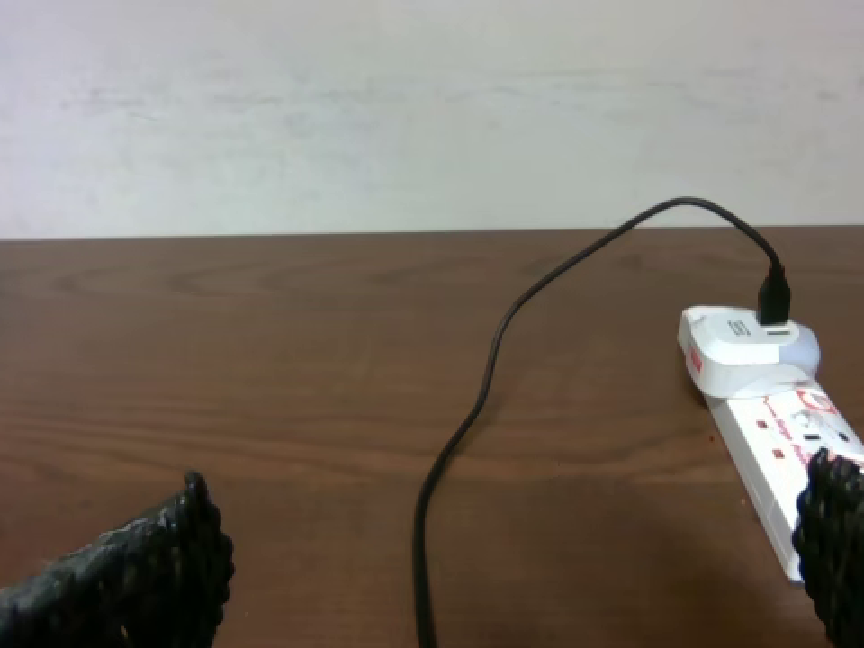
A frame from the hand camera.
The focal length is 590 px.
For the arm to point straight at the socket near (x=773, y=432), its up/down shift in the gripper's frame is 112 mm down.
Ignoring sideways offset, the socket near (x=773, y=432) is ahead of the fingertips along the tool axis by 187 mm.
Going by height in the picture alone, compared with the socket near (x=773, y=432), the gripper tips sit lower.
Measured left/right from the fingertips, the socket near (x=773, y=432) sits 146 mm to the right.
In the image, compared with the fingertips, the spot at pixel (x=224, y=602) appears lower.
